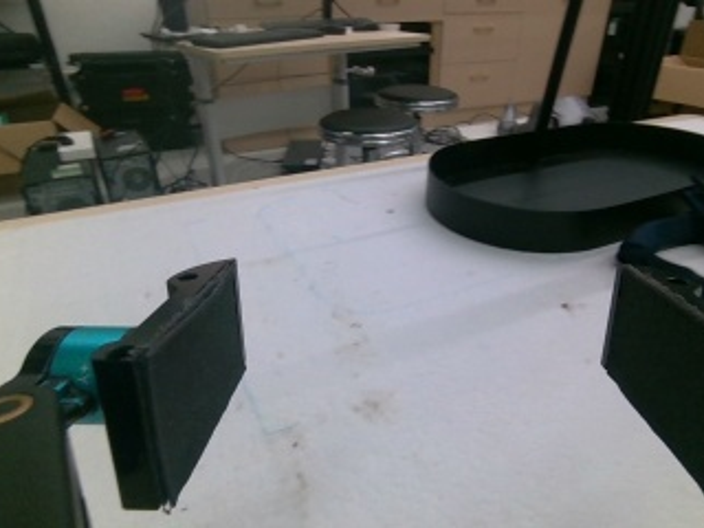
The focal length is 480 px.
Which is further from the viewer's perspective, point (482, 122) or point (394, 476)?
point (482, 122)

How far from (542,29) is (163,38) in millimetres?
2439

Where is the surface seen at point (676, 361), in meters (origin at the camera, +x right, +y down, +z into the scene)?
(0.055, 0.017, 0.078)

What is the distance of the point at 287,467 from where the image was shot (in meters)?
0.171

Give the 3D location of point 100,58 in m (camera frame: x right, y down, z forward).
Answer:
(-1.259, -1.032, 2.428)

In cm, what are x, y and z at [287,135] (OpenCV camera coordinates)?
(-35.6, -71.4, 265.8)

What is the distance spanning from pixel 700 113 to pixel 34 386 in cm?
235.5

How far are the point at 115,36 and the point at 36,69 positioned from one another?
0.460 meters

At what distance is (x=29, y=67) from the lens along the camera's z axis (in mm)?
2400

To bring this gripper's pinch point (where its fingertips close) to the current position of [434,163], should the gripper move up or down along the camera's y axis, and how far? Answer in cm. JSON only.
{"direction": "up", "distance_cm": 8.7}

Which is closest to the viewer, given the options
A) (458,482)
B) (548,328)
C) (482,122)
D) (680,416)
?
(680,416)

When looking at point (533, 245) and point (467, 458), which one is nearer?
point (467, 458)

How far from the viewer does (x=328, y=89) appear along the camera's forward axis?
201.1 centimetres

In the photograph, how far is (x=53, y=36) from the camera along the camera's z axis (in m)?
2.580

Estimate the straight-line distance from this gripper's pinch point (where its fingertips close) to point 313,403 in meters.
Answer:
0.104

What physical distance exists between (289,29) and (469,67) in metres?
1.573

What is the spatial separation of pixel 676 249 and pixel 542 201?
103 millimetres

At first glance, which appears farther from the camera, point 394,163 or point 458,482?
point 394,163

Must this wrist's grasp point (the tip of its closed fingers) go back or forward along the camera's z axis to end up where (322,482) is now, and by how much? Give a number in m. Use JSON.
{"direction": "forward", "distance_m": 0.054}

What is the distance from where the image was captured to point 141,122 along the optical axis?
2608 millimetres

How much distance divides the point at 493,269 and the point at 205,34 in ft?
4.850

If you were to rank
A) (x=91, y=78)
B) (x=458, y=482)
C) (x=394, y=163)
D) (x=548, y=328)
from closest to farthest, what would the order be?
(x=458, y=482) < (x=548, y=328) < (x=394, y=163) < (x=91, y=78)

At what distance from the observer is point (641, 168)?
17.55 inches

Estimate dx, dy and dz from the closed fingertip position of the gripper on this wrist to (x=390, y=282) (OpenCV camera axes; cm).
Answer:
(0.7, 0.5, 16.7)

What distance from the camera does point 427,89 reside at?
72.82 inches

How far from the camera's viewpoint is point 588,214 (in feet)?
0.953

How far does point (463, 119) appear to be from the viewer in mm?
3002
